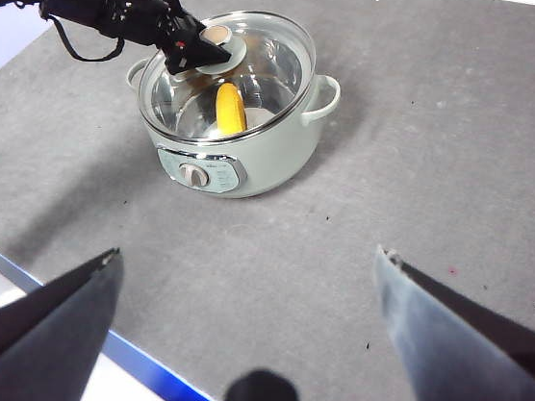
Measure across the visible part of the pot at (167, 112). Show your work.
True size ≈ 23.2 cm
Opposite edges: (158, 153), (314, 59)
Size in the image = √((314 - 158)² + (153 - 59)²) = 182 px
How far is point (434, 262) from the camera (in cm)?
51.2
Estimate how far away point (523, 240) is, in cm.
50.8
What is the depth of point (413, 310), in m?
0.11
